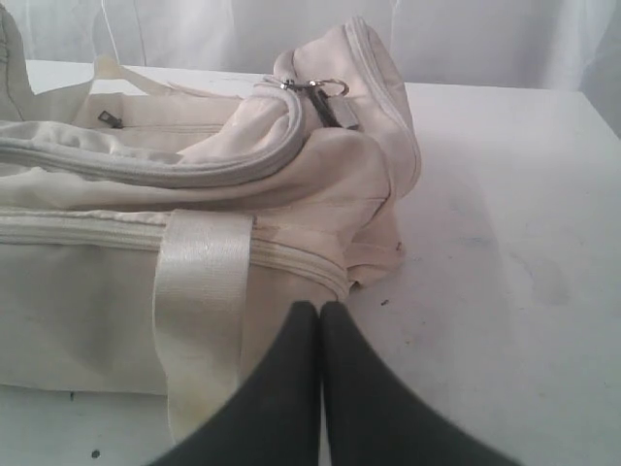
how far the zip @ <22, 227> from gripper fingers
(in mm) 165 mm
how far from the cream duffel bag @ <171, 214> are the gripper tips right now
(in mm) 129 mm
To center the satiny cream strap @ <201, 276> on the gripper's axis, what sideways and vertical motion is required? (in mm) left: 46 mm and down: 22 mm
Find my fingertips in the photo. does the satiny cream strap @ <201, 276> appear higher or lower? higher
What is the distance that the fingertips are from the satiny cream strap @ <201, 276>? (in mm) 94 mm
